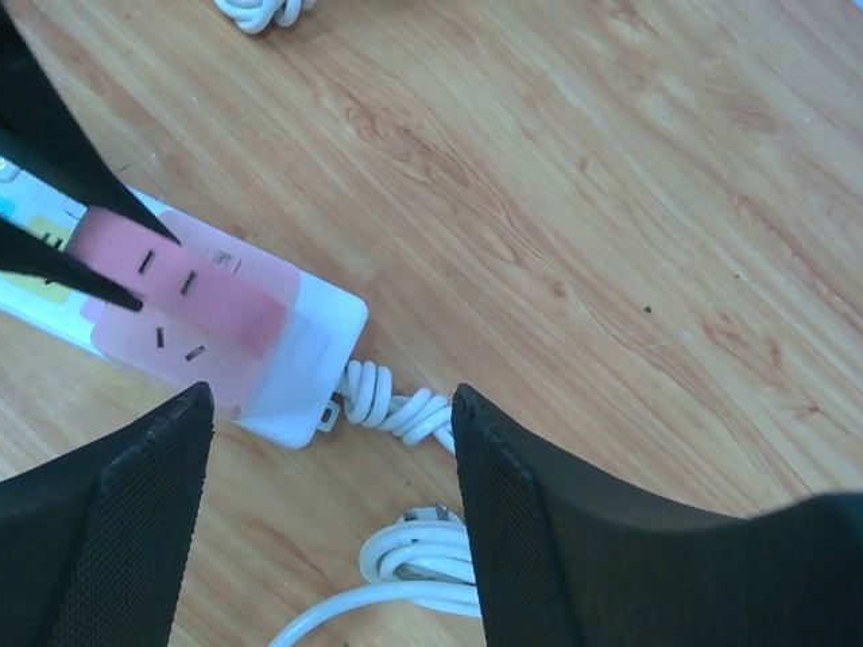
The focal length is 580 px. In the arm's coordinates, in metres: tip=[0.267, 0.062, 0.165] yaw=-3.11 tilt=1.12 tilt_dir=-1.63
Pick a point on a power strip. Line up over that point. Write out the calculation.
Power strip: pixel (290, 410)
Spot straight below the gripper: (296, 423)
Offset right in the picture ≈ -0.003 m
Offset up in the picture ≈ 0.005 m
Picture right, in the arm's axes = (cos(yaw), sin(yaw)) = (cos(-3.11), sin(-3.11)) = (-1.000, -0.032)
Picture up, in the arm's axes = (-sin(yaw), cos(yaw)) = (0.032, -1.000)
Move = offset right × picture right + offset up × picture up = -0.003 × (-1.000, -0.032) + 0.005 × (0.032, -1.000) = (0.003, -0.005) m
Target = tip + move = (0.267, 0.062) + (0.003, -0.005) = (0.270, 0.057) m
Distance to move = √(0.003² + (-0.005)²) = 0.006 m
Lined up before moving (within 0.02 m)? 0.006 < 0.02, so yes
